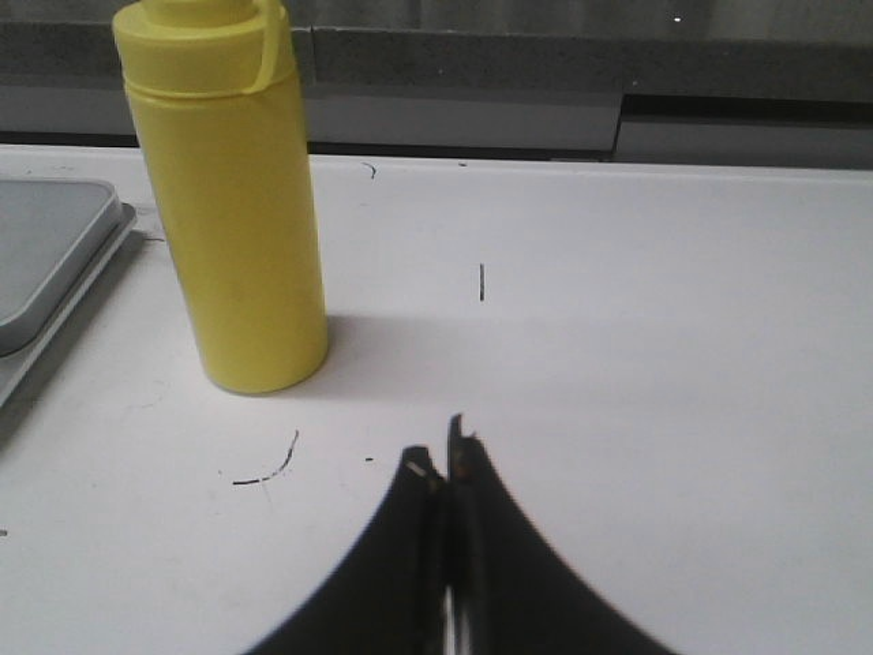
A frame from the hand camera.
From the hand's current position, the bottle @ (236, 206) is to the left.
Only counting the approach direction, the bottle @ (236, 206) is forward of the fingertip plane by 0.157 m.
